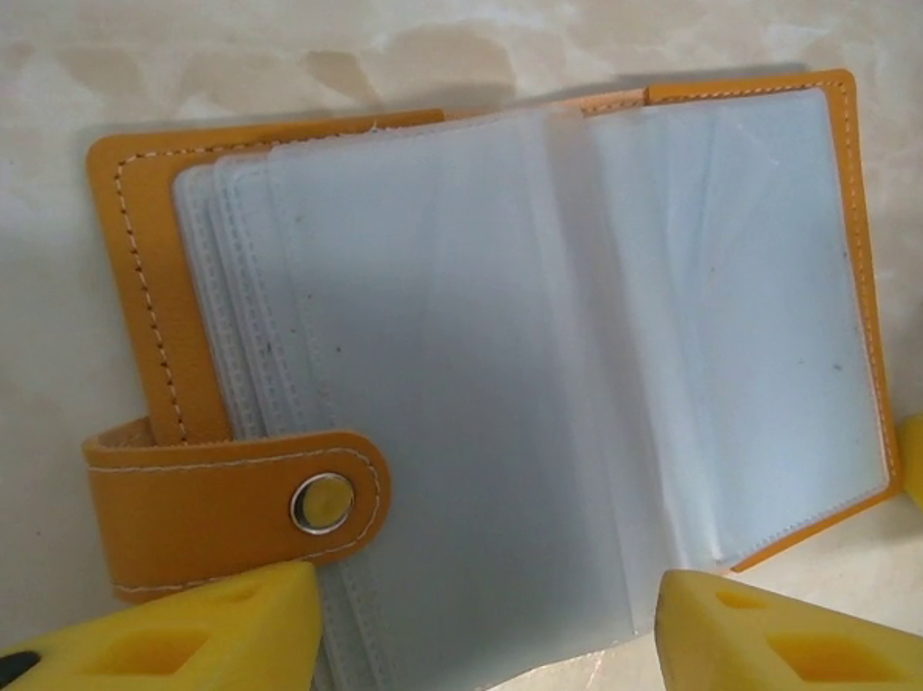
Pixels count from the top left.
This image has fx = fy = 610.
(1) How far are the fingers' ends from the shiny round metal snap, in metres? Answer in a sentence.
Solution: The shiny round metal snap is 0.029 m away.
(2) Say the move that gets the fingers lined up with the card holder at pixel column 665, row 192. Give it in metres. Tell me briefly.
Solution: 0.035 m right and 0.051 m up.
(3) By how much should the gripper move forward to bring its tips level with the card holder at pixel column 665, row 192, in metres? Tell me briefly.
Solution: Roughly 0.058 m ahead of the tips.
